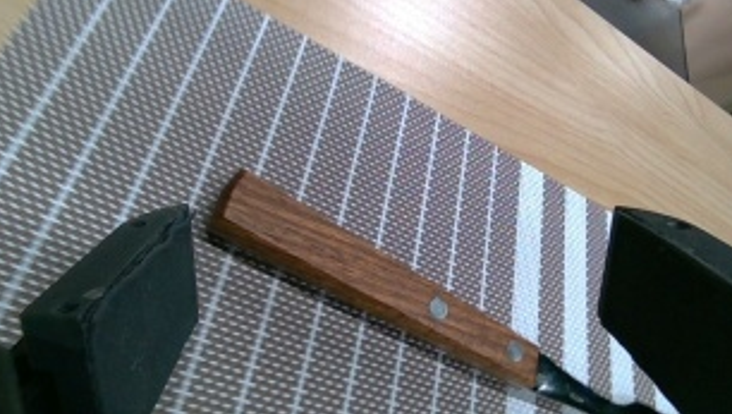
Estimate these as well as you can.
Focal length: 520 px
Question: Depth of the spot at (367, 266) from the viewer?
Answer: 13.0cm.

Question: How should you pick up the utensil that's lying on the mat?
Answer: Close your fingers across the sides of its wooden handle and lift it gently.

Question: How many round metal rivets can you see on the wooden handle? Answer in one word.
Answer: Two

Question: What depth does the camera see the striped mat near (84, 123) at?
Answer: 11.9cm.

Question: What's the straight distance from the spot at (360, 281) over to the spot at (587, 37)?
Answer: 18.9cm.

Question: Please compute the straight-line distance between the striped mat near (84, 123) and the spot at (654, 5).
Answer: 225.9cm.

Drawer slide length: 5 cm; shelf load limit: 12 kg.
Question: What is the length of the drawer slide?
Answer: It's 5 cm.

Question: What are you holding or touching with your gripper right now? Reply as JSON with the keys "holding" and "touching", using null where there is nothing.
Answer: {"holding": null, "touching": null}

